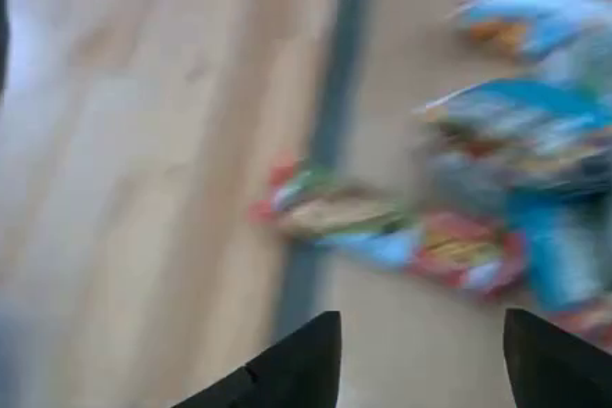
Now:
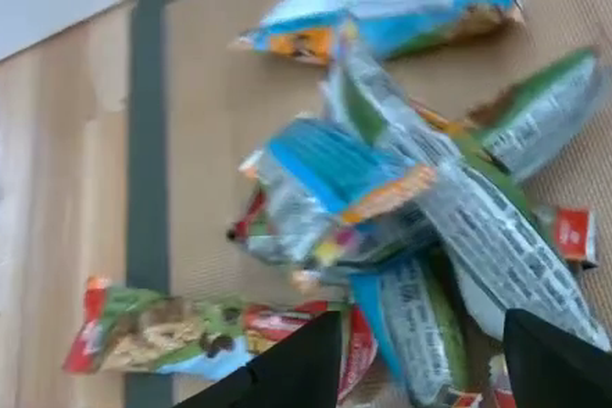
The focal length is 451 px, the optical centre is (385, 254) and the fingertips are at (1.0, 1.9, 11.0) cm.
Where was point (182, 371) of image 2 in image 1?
[347, 246]
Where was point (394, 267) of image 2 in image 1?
[566, 203]
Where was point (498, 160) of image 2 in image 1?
out of view
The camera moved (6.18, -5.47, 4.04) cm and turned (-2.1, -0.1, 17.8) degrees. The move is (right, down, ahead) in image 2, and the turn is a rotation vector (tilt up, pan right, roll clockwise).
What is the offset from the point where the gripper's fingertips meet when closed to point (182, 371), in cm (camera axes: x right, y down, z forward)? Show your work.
Match in image 1: (347, 246)
Lens distortion: small
With the camera's turn undone = (347, 246) rotated by (2.1, 0.1, -17.8) degrees = (345, 242)
Shift in x = 345 - 182 = 163 px
Pixels from centre = 345 - 385 = -40 px
Depth = (focal length × move right - pixels from centre × move ahead) / shift = (451 × 6.18 - (-40) × 4.04) / 163 = (2787.18 - (-161.6)) / 163 = 2948.78 / 163 = 18.1 cm
Right of the camera = (x - centre x) × depth / focal length = (182 - 385) × 18.1 / 451 = -8.1 cm
Down from the camera = (y - centre y) × depth / focal length = (371 - 254) × 18.1 / 451 = 4.7 cm
From the fingertips = (right, down, depth) - fingertips = (-8.1, 4.7, 18.1) - (1.0, 1.9, 11.0) = (-9.1, 2.8, 7.1) cm
Between the fingers? no
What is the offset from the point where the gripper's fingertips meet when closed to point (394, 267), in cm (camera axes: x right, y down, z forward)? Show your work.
Match in image 1: (566, 203)
Lens distortion: small
With the camera's turn undone = (566, 203) rotated by (2.1, 0.1, -17.8) degrees = (541, 133)
Shift in x = 541 - 394 = 147 px
Pixels from centre = 541 - 385 = 156 px
Depth = (focal length × move right - pixels from centre × move ahead) / shift = (451 × 6.18 - 156 × 4.04) / 147 = (2787.18 - 630.24) / 147 = 2156.94 / 147 = 14.7 cm
Right of the camera = (x - centre x) × depth / focal length = (394 - 385) × 14.7 / 451 = 0.3 cm
Down from the camera = (y - centre y) × depth / focal length = (267 - 254) × 14.7 / 451 = 0.4 cm
From the fingertips = (right, down, depth) - fingertips = (0.3, 0.4, 14.7) - (1.0, 1.9, 11.0) = (-0.7, -1.5, 3.7) cm
Between the fingers? no
